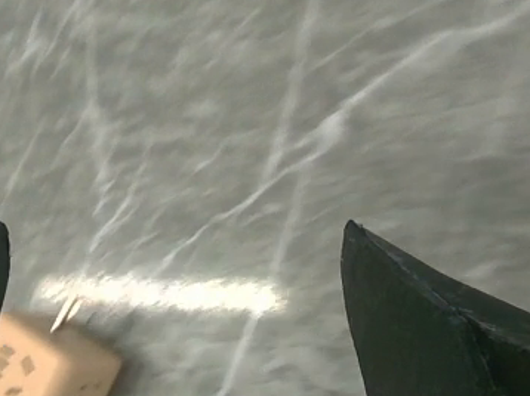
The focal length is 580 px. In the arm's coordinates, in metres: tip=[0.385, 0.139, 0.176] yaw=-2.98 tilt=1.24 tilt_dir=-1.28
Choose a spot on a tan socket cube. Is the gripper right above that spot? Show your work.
Tan socket cube: at (48, 383)
Spot straight below the gripper: (304, 303)
Offset right in the image ≈ -0.110 m
Offset up in the image ≈ -0.039 m
Image right, in the arm's axes = (cos(yaw), sin(yaw)) = (cos(-2.98), sin(-2.98)) = (-0.987, -0.161)
Image up, in the arm's axes = (-sin(yaw), cos(yaw)) = (0.161, -0.987)
Move = offset right * image right + offset up * image up = -0.110 * (-0.987, -0.161) + (-0.039) * (0.161, -0.987) = (0.102, 0.056) m
Goal = tip + move = (0.385, 0.139) + (0.102, 0.056) = (0.487, 0.195) m
Distance to move = sqrt(0.102^2 + 0.056^2) = 0.116 m
Lined up (within 0.02 m)? 0.116 >= 0.02, so no
